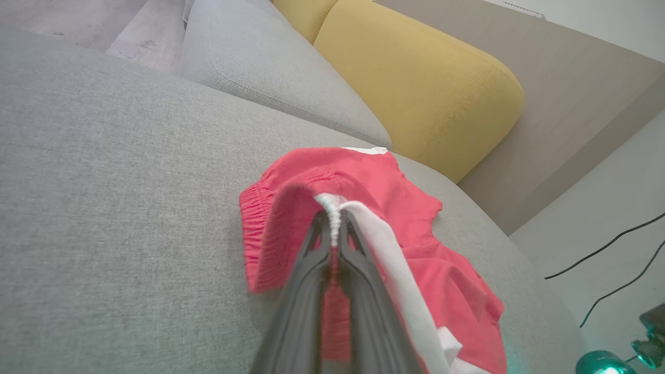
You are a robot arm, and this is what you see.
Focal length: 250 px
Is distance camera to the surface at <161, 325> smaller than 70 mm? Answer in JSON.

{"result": false}

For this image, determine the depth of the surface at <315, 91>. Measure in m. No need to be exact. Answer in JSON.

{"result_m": 0.64}

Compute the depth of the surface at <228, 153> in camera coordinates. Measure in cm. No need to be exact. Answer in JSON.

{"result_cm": 23}

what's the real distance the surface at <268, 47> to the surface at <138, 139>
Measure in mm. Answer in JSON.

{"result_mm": 627}

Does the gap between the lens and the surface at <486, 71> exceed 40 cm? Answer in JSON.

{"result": true}

